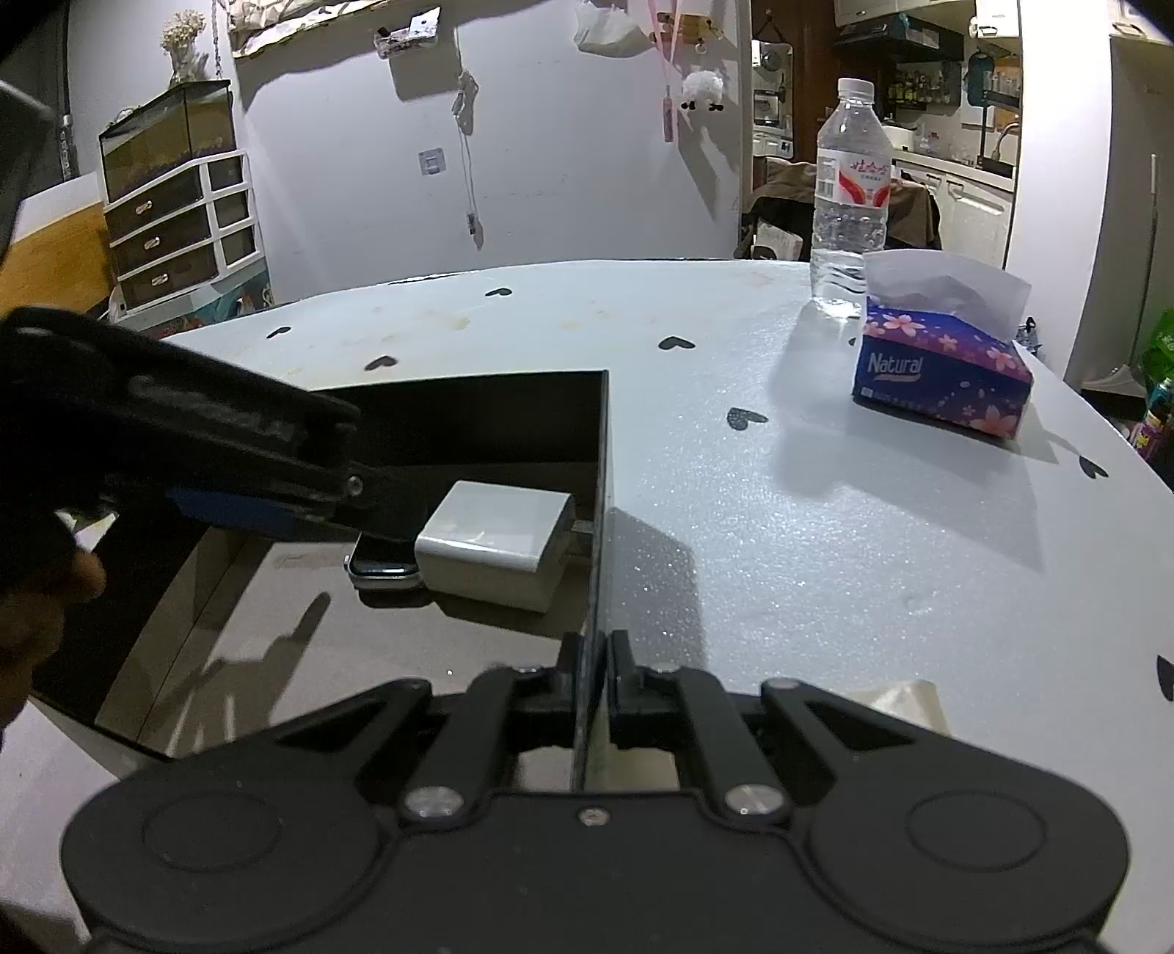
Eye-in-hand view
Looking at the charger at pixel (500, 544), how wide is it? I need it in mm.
Somewhere near 55 mm.
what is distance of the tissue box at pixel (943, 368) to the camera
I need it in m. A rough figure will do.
Roughly 0.27 m.
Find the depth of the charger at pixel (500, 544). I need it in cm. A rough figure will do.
Close to 19 cm.
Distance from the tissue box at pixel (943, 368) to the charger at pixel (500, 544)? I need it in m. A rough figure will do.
My estimate is 0.27 m.
